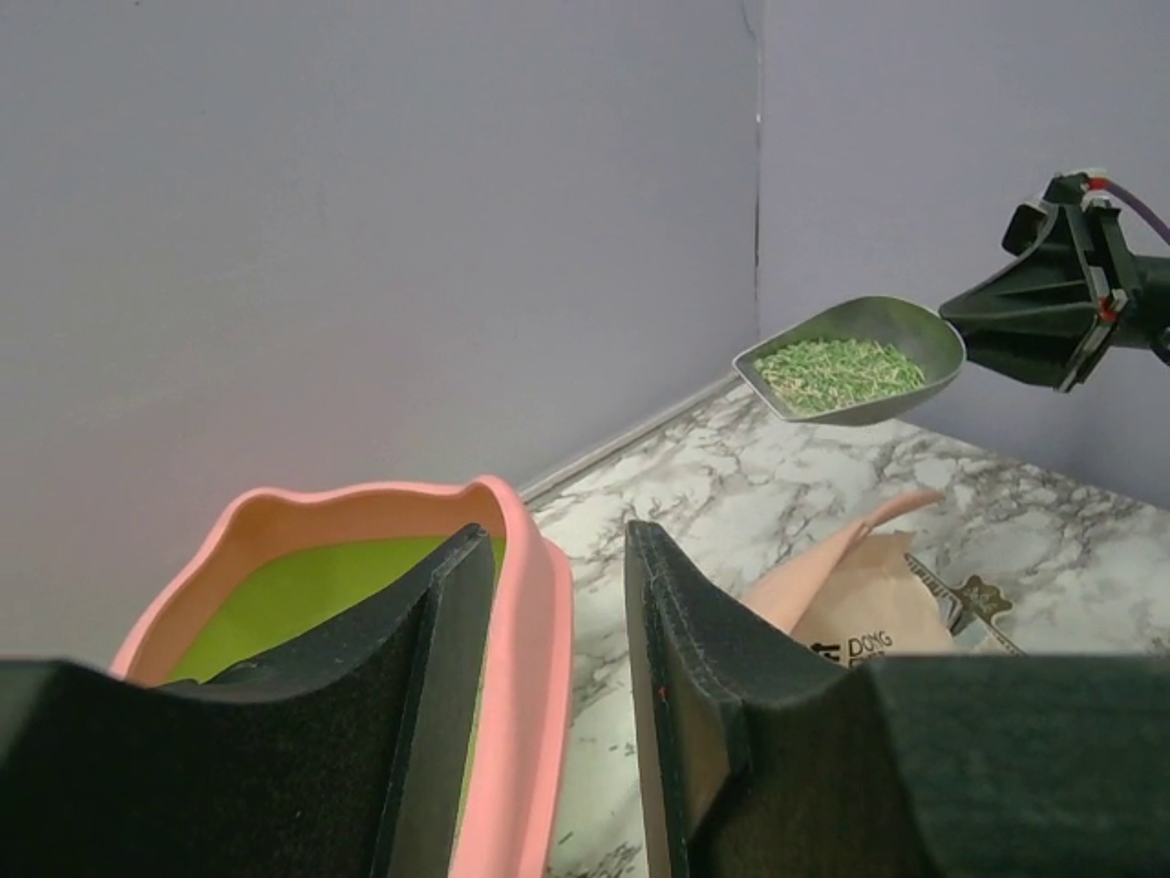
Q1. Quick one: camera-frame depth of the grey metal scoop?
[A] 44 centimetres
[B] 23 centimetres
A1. A

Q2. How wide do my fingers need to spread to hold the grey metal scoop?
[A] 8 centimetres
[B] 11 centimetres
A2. A

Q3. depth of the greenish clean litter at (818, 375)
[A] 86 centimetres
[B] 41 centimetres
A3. B

